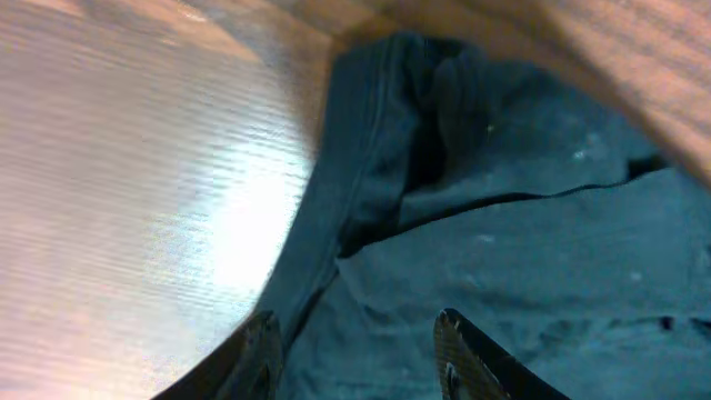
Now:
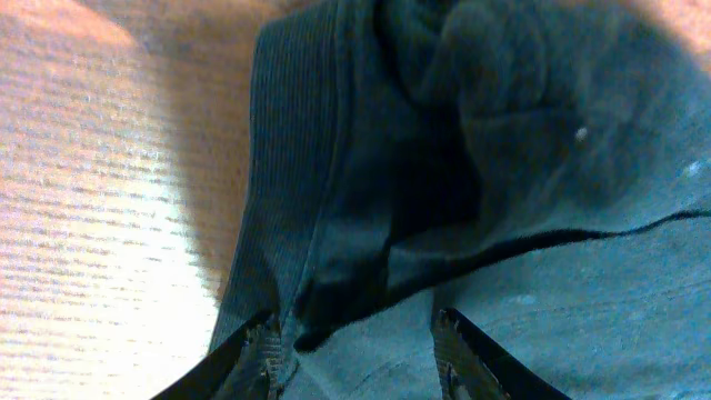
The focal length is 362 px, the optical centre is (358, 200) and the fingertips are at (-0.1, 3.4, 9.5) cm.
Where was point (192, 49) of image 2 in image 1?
[290, 65]
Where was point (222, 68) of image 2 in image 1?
[306, 77]
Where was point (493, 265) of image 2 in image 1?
[468, 212]
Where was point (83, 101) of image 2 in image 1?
[224, 92]
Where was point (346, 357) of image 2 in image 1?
[368, 267]
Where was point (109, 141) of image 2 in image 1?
[235, 118]
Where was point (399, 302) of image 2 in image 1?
[405, 232]
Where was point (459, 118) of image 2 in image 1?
[438, 119]
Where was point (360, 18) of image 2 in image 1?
[394, 58]
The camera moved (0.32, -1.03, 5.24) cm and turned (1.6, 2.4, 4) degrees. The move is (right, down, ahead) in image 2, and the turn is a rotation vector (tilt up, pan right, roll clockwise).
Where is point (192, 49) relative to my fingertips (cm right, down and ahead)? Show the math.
Same point in image 1: (290, 65)
Lens distortion: small
Corrected for the turn = (290, 65) rotated by (-1.6, -2.4, -4) degrees = (266, 81)
Disparity in x = 266 - 192 = 74 px
Pixels from centre = 266 - 358 = -92 px
Depth = (focal length * move right - pixels from centre * move ahead) / disparity = (362 * 0.32 - (-92) * 5.24) / 74 = (115.84 - (-482.08)) / 74 = 597.92 / 74 = 8.1 cm
Right of the camera = (x - centre x) * depth / focal length = (192 - 358) * 8.1 / 362 = -3.7 cm
Down from the camera = (y - centre y) * depth / focal length = (49 - 200) * 8.1 / 362 = -3.4 cm
From the fingertips = (right, down, depth) - fingertips = (-3.7, -3.4, 8.1) - (-0.1, 3.4, 9.5) = (-3.6, -6.8, -1.4) cm
Between the fingers? no
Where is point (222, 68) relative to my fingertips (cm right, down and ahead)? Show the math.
Same point in image 1: (306, 77)
Lens distortion: small
Corrected for the turn = (306, 77) rotated by (-1.6, -2.4, -4) degrees = (283, 92)
Disparity in x = 283 - 222 = 61 px
Pixels from centre = 283 - 358 = -75 px
Depth = (focal length * move right - pixels from centre * move ahead) / disparity = (362 * 0.32 - (-75) * 5.24) / 61 = (115.84 - (-393)) / 61 = 508.84 / 61 = 8.3 cm
Right of the camera = (x - centre x) * depth / focal length = (222 - 358) * 8.3 / 362 = -3.1 cm
Down from the camera = (y - centre y) * depth / focal length = (68 - 200) * 8.3 / 362 = -3.0 cm
From the fingertips = (right, down, depth) - fingertips = (-3.1, -3.0, 8.3) - (-0.1, 3.4, 9.5) = (-3.0, -6.4, -1.2) cm
Between the fingers? no
